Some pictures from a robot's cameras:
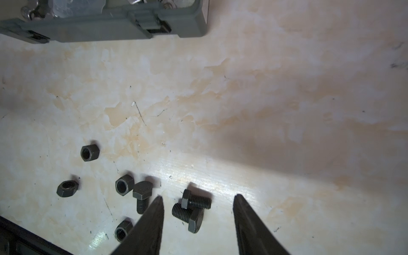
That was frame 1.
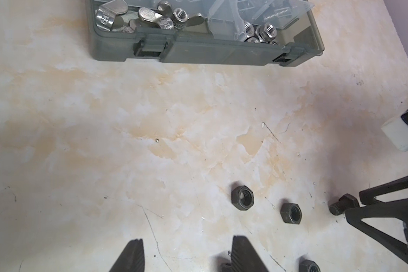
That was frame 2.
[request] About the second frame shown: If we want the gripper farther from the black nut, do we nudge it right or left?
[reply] left
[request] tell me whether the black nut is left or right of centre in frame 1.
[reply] left
